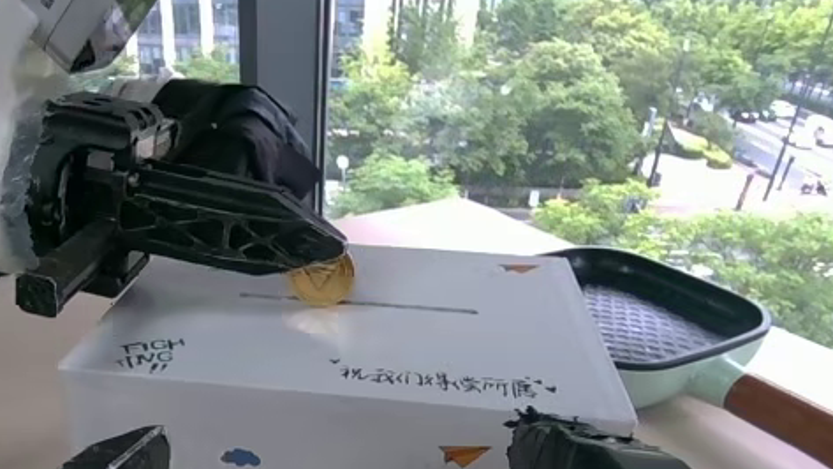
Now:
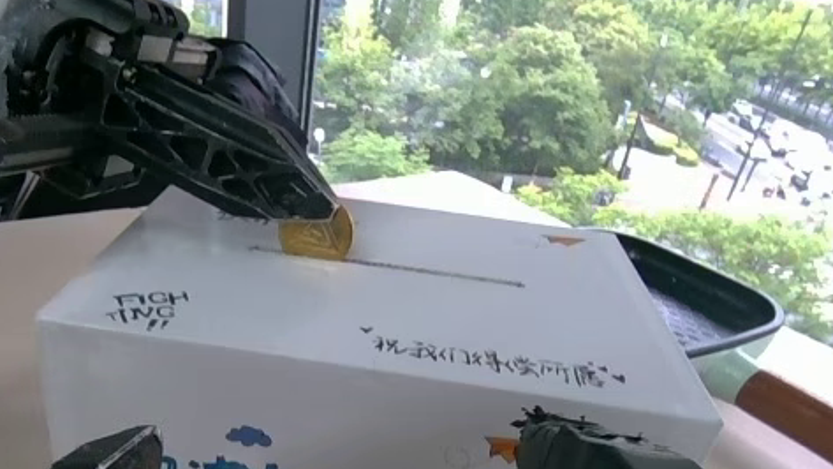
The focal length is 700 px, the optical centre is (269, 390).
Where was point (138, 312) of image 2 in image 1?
[142, 358]
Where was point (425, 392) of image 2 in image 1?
[383, 411]
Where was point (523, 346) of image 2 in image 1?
[471, 367]
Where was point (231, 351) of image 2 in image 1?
[220, 385]
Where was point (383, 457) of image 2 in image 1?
out of view
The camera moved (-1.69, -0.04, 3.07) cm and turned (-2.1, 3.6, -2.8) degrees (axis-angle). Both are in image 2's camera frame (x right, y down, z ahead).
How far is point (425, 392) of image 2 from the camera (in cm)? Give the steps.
Same point in image 1: (383, 411)
Lens distortion: small
With the camera's turn undone = (383, 411) rotated by (2.1, -3.6, 2.8) degrees = (338, 390)
Disparity in x = 338 - 425 = -87 px
Pixels from centre = 338 - 269 = 69 px
Depth = (focal length · move right - pixels from centre · move ahead) / disparity = (700 · (-1.69) - 69 · 3.07) / (-87) = (-1183 - 211.83) / (-87) = -1394.83 / (-87) = 16.0 cm
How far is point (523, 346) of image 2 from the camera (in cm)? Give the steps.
Same point in image 1: (471, 367)
Lens distortion: small
With the camera's turn undone = (471, 367) rotated by (2.1, -3.6, 2.8) degrees = (426, 351)
Disparity in x = 426 - 523 = -97 px
Pixels from centre = 426 - 269 = 157 px
Depth = (focal length · move right - pixels from centre · move ahead) / disparity = (700 · (-1.69) - 157 · 3.07) / (-97) = (-1183 - 481.99) / (-97) = -1664.99 / (-97) = 17.2 cm
